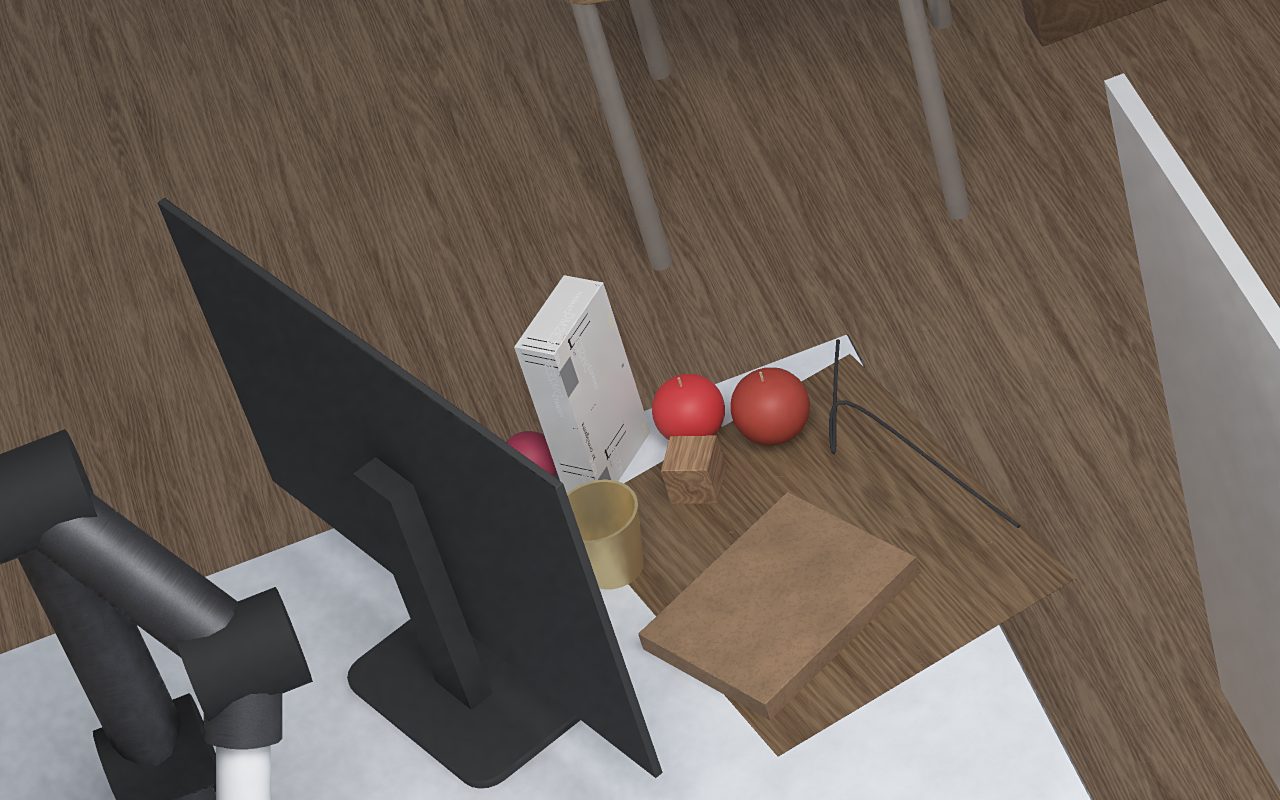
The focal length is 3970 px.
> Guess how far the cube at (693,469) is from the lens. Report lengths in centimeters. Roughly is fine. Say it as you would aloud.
three hundred sixty-five centimetres
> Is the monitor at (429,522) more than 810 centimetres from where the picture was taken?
no
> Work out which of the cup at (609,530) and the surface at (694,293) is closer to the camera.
the cup at (609,530)
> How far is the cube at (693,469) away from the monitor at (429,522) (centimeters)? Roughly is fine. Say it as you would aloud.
thirty-four centimetres
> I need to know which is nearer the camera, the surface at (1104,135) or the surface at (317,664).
the surface at (317,664)
